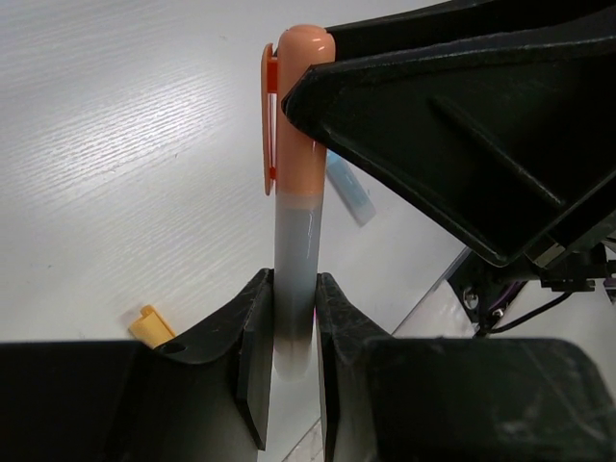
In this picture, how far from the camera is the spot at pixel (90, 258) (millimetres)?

That's 274 mm.

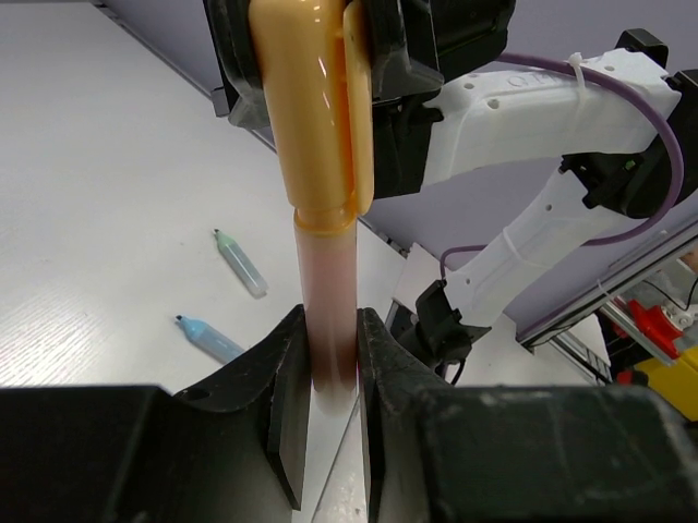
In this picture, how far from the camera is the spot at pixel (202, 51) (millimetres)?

That's 757 mm.

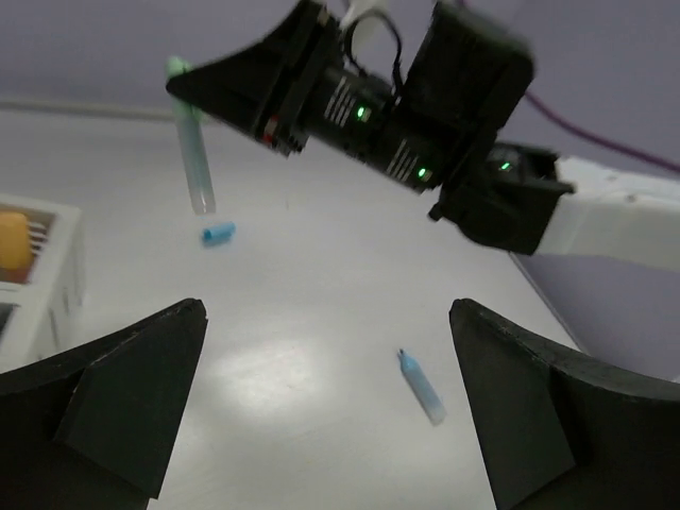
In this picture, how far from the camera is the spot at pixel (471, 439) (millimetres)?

That's 544 mm.

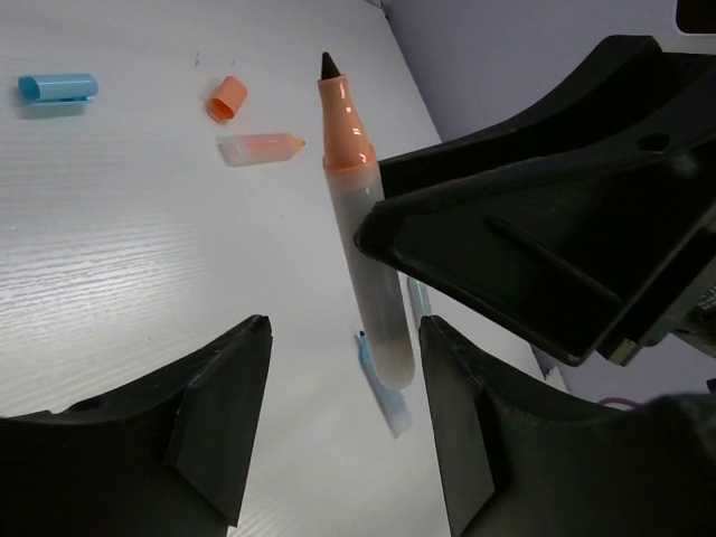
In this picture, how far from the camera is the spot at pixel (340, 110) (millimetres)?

That's 109 mm.

